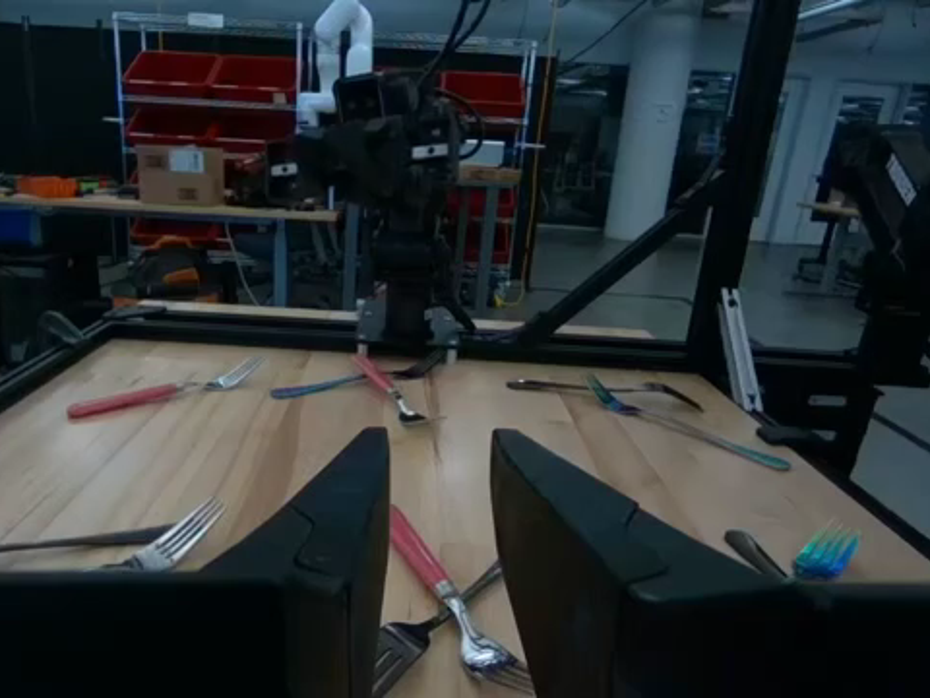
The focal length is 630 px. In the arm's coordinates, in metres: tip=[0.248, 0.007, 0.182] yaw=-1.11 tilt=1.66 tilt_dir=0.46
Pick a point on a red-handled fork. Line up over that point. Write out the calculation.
Red-handled fork: at (421, 557)
Where the gripper would land: below the image
Gap right in the image ≈ 0.016 m
Gap up in the image ≈ 0.244 m
Image right, in the arm's axes = (cos(yaw), sin(yaw)) = (cos(-1.11), sin(-1.11)) = (0.445, -0.896)
Image up, in the arm's axes = (-sin(yaw), cos(yaw)) = (0.896, 0.445)
Move = gap right · image right + gap up · image up = 0.016 · (0.445, -0.896) + 0.244 · (0.896, 0.445) = (0.226, 0.094) m
Target = tip + move = (0.248, 0.007) + (0.226, 0.094) = (0.474, 0.101) m
Length of the move = √(0.226² + 0.094²) = 0.245 m
Lined up already (within 0.02 m)? 0.245 ≥ 0.02, so no
